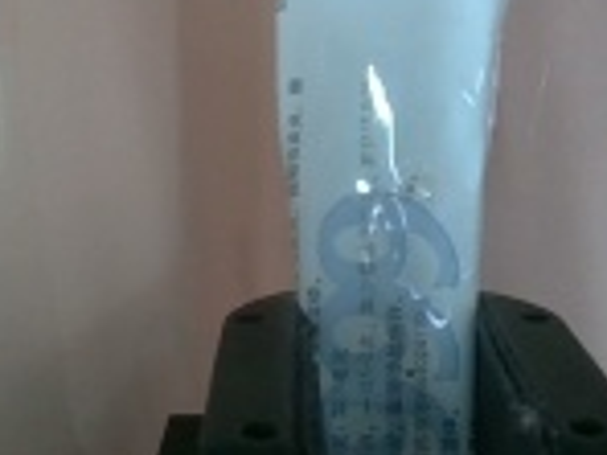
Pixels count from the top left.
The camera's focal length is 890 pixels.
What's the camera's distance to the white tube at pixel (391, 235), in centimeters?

Close to 9.1 cm.

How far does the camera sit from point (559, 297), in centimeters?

Estimated at 16.2 cm.

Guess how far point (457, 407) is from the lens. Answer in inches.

Roughly 3.6 in.

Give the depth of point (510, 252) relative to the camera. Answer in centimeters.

It's about 16.5 cm away.

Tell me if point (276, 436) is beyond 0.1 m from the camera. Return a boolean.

False

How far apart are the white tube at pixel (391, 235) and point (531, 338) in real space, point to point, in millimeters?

Roughly 18 mm in a straight line.

